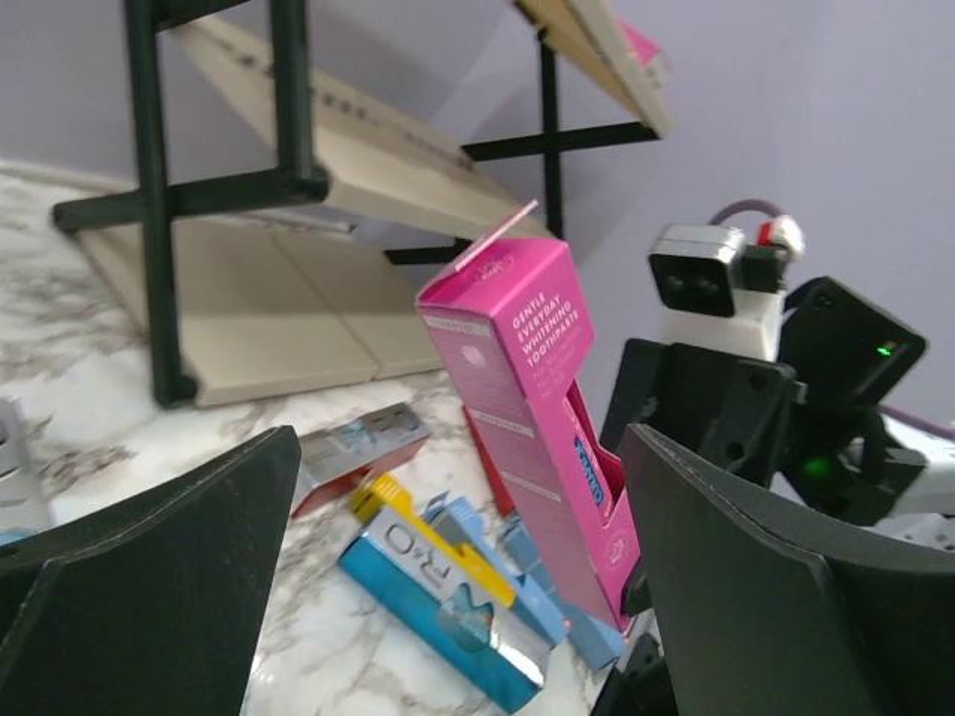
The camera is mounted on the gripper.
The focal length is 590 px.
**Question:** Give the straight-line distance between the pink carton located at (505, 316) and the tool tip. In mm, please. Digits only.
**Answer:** 34

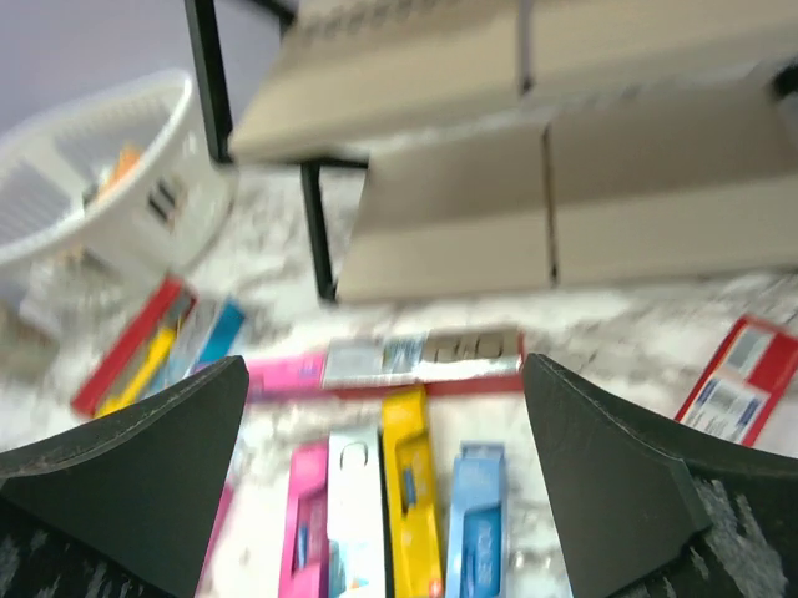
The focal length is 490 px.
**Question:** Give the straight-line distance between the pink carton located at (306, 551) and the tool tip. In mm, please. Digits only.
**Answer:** 312

